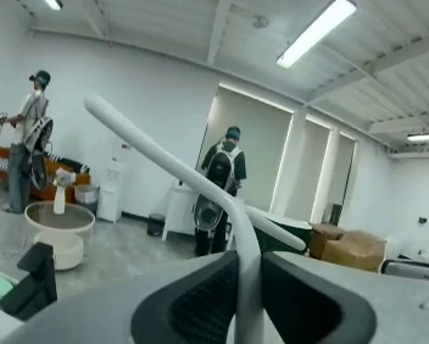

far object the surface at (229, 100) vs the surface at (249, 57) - The surface at (229, 100).
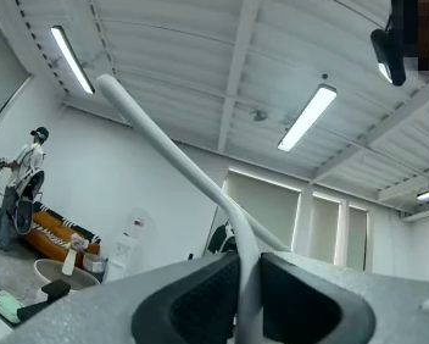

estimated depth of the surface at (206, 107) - 2.73 metres.
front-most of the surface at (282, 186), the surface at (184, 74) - The surface at (184, 74).
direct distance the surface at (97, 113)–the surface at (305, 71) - 3.99 metres.
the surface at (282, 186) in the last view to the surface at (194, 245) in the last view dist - 2.08 metres.
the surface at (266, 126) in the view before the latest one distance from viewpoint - 3.39 metres.
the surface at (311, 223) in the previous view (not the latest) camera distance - 3.26 metres.
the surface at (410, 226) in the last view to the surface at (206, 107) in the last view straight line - 6.10 metres.
